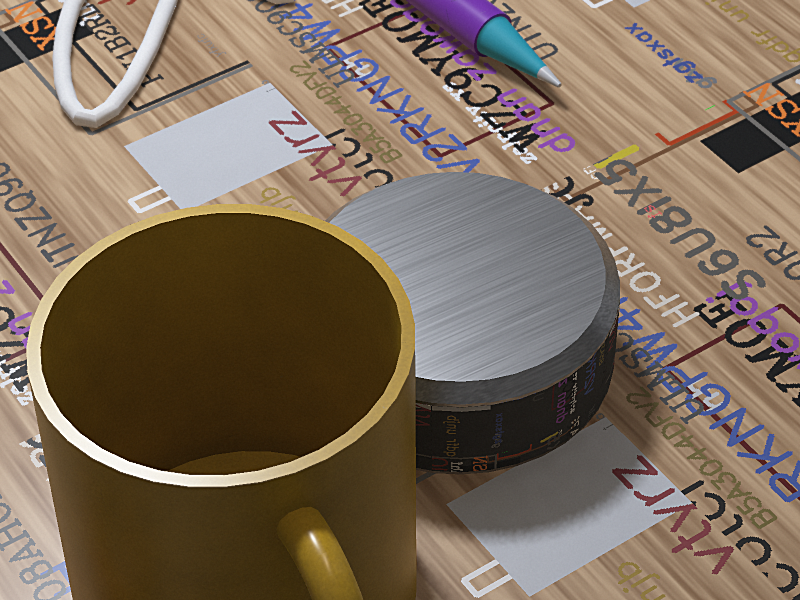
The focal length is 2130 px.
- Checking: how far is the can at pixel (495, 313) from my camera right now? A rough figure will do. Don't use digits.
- Fifty-four centimetres.
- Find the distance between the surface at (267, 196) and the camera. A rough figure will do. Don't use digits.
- Sixty-two centimetres.
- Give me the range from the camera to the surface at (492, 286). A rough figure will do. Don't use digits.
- Fifty-five centimetres.
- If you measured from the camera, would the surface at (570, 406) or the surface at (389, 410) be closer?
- The surface at (389, 410).
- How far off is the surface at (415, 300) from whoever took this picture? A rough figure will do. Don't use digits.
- Fifty-five centimetres.
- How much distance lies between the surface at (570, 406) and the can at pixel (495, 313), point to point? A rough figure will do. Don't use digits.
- Three centimetres.
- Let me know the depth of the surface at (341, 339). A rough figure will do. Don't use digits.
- Fifty-one centimetres.
